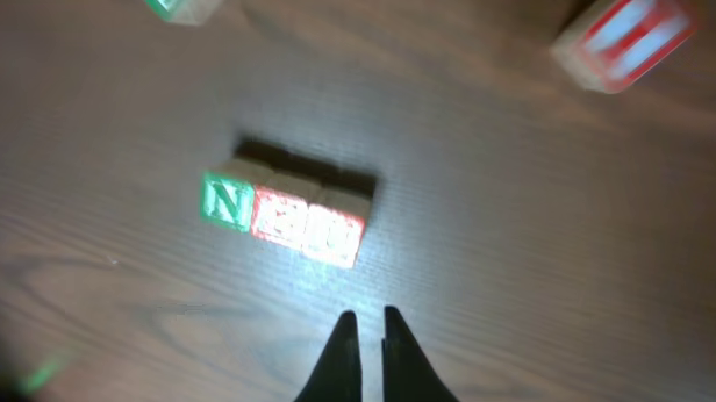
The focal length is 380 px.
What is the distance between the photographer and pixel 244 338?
0.283m

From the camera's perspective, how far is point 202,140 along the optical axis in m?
0.229

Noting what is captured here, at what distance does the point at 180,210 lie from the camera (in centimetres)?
25.0

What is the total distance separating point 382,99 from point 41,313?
1.071ft

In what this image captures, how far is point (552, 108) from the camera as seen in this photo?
7.58 inches

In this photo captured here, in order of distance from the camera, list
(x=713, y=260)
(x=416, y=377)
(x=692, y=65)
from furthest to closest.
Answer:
1. (x=713, y=260)
2. (x=692, y=65)
3. (x=416, y=377)

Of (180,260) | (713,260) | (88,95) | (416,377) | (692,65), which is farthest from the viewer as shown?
(180,260)

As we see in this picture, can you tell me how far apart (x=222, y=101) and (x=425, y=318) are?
18.7cm

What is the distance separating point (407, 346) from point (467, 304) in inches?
7.31

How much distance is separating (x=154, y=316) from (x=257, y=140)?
6.74 inches

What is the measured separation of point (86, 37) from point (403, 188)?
0.204 m

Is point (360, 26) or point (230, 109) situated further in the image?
point (230, 109)

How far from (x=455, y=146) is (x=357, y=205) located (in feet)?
0.207

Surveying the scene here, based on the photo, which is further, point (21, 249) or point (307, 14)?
point (21, 249)

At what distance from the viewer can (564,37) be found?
0.559 feet

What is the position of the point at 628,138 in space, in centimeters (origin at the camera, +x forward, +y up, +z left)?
(19.2, 3.2, -13.9)

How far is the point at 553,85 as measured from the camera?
189 mm

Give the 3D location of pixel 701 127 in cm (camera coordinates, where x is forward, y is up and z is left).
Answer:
(18.5, 3.7, -17.1)

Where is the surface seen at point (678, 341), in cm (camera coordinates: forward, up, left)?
(22.9, -8.6, -19.6)

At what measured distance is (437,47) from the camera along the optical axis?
19.1cm

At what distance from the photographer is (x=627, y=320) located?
0.229 m

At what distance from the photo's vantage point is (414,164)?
0.215m

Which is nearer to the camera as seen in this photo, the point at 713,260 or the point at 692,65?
the point at 692,65
